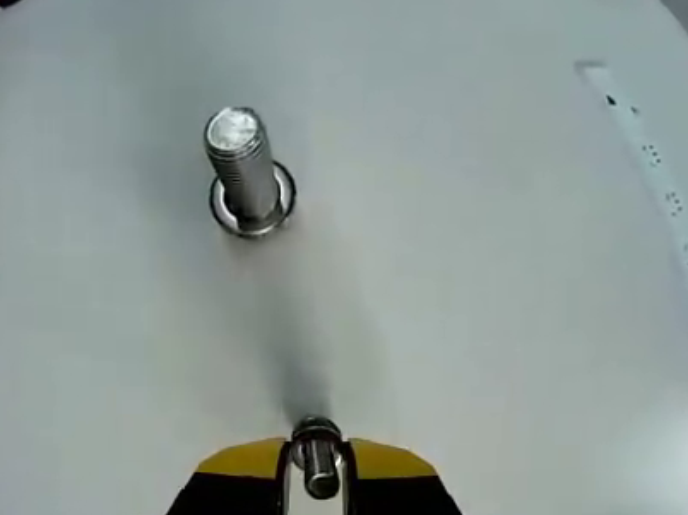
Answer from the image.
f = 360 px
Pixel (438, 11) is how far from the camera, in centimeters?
21.4cm
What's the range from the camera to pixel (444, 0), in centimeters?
21.9cm
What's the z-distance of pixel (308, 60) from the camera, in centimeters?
18.7cm
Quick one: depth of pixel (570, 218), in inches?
7.1in
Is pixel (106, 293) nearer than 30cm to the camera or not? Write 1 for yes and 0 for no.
1
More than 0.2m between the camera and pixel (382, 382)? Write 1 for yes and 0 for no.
0
